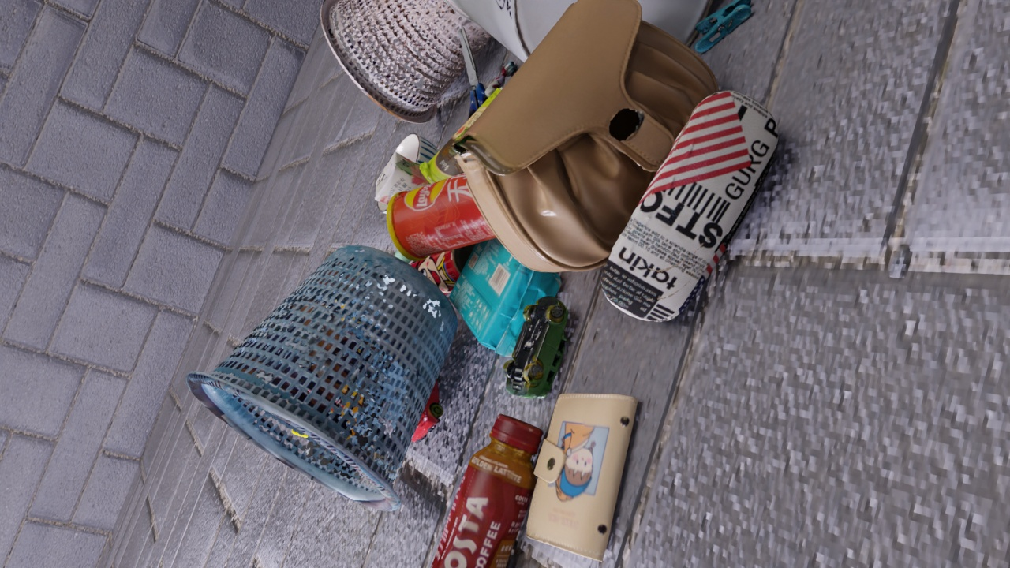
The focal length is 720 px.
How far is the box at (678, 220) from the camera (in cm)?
51.0
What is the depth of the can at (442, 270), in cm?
82.6
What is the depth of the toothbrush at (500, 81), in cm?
86.4
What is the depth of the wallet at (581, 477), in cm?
53.7
